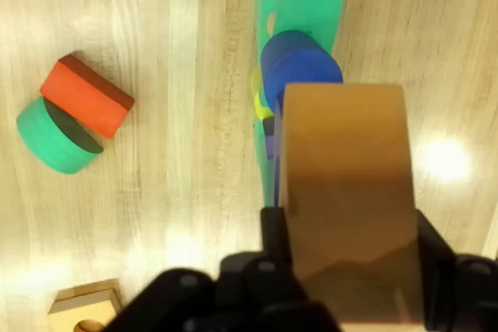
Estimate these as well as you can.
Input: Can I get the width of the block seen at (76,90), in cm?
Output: I'd say 4.7 cm.
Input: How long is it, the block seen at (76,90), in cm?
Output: Estimated 7.5 cm.
